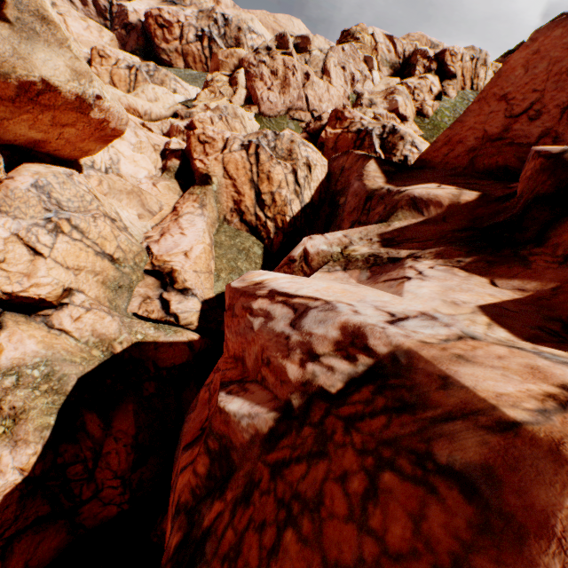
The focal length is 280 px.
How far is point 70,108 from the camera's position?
483 inches

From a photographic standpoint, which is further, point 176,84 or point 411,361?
point 176,84

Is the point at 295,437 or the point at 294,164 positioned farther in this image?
the point at 294,164

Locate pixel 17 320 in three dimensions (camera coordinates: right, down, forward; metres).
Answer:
(-10.66, 1.47, 11.35)

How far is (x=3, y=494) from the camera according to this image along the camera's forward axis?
28.6 feet

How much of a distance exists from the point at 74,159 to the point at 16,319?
9386 millimetres

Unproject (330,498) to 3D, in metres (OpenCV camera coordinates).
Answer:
(0.49, 2.25, 2.98)

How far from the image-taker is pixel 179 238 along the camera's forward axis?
1820 centimetres

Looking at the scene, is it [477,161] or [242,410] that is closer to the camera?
[242,410]

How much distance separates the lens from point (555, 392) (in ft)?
9.92

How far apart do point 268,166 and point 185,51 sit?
77.0 metres

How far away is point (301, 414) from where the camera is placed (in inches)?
180

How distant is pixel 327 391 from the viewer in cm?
468

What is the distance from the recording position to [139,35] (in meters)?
75.6

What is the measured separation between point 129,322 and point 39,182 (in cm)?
721

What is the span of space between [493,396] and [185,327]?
14667mm

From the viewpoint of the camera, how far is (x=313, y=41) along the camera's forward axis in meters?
34.4

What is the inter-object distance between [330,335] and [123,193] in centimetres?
1802

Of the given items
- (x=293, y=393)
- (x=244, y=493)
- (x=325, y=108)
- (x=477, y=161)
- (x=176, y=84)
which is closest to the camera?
(x=244, y=493)

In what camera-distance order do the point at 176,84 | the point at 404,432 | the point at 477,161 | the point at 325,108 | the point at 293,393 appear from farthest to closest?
1. the point at 176,84
2. the point at 325,108
3. the point at 477,161
4. the point at 293,393
5. the point at 404,432

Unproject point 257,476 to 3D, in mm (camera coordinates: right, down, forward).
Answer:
(-389, 2852, 4215)

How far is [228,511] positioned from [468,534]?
3217 millimetres

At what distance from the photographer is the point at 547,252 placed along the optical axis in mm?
8094
